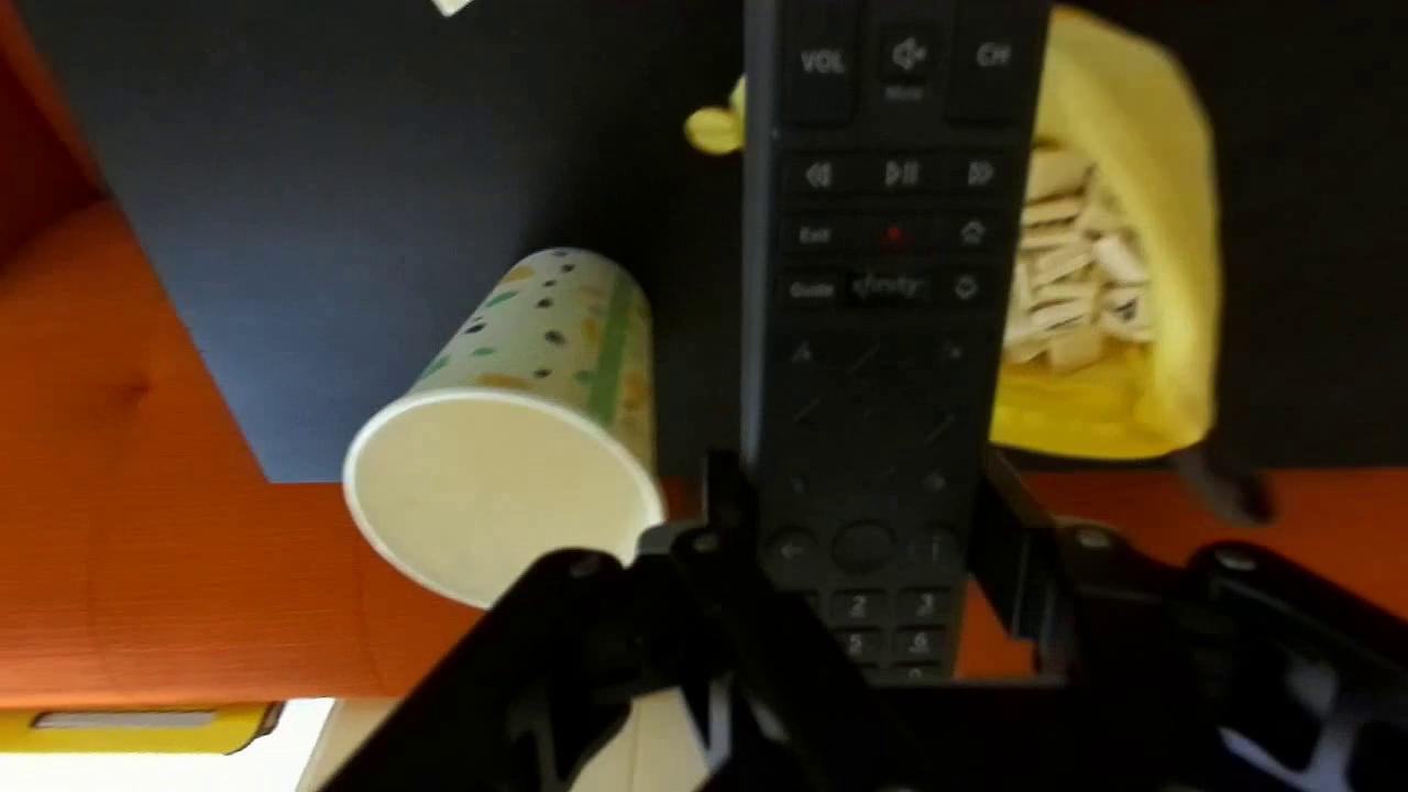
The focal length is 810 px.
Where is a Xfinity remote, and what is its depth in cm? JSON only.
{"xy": [892, 80], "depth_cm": 12.1}
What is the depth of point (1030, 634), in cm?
13.4
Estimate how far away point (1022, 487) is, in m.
0.148
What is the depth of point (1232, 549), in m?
0.120
